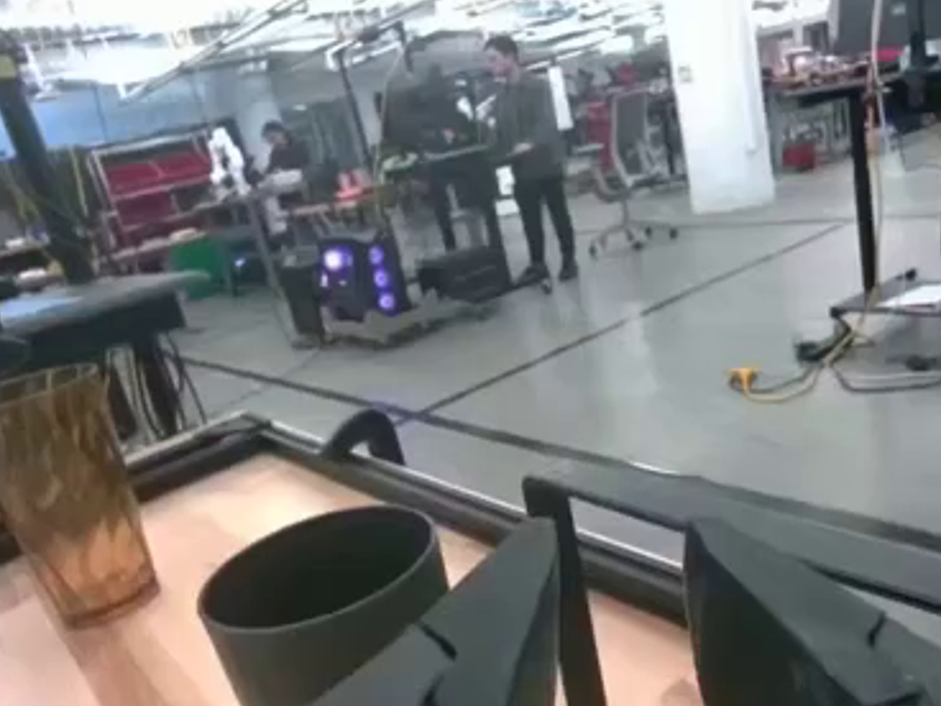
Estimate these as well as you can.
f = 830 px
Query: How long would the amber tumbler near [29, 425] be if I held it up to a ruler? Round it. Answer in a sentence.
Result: It's about 17 cm long.
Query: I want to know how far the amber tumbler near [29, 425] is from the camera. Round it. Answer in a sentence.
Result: The depth is 49 cm.
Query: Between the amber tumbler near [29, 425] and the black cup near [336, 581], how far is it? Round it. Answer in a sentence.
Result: The distance is about 30 cm.
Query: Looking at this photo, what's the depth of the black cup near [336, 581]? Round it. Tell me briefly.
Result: Approximately 31 cm.
